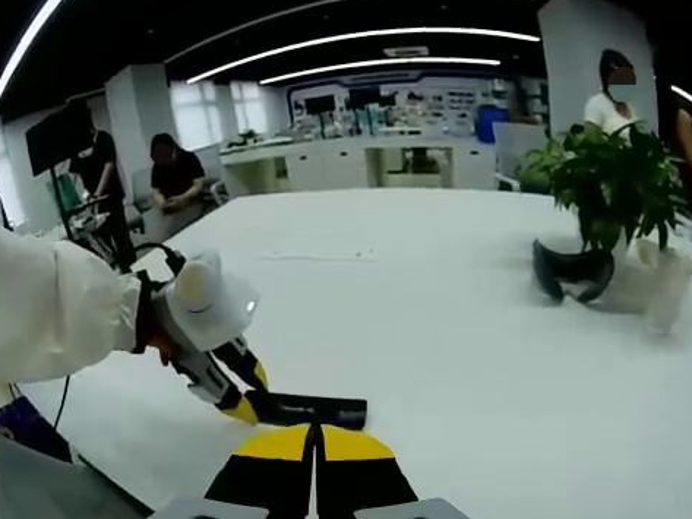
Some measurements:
Question: I'd like the distance from the camera to the spot at (370, 79). I need it in m. Use a full sentence.
Answer: In this image, the depth of the spot at (370, 79) is roughly 4.7 meters.

Question: Judging from the image, how far is the spot at (190, 86) from the spot at (389, 394), in m? Use a full sentence.
Answer: The spot at (190, 86) and the spot at (389, 394) sit about 5.1 meters from each other.

Question: what is distance of the spot at (389, 394) to the camera
I need it in m. Use a full sentence.
Answer: The spot at (389, 394) lies at roughly 0.3 meters from the camera.

Question: Quick one: depth of the spot at (190, 86), in m? Use a full sentence.
Answer: The distance from the camera to the spot at (190, 86) is 3.8 meters.

Question: Does the camera see the spot at (389, 105) at a greater distance than the spot at (457, 168)? Return a boolean.
Answer: True

Question: How much distance lies between the spot at (252, 21) and the spot at (389, 105), point to point, in m? Use a full sentence.
Answer: The 3D distance between the spot at (252, 21) and the spot at (389, 105) comes to 2.6 meters.

Question: What's the z-distance of the spot at (252, 21) from the camera, in m? Use a full sentence.
Answer: In camera coordinates, the spot at (252, 21) has a depth of 2.6 meters.

Question: I'm wondering how far the spot at (167, 462) is from the spot at (370, 79). I need it in m. Use a full sentence.
Answer: Measured point to point, the spot at (370, 79) and the spot at (167, 462) are 5.6 meters apart.

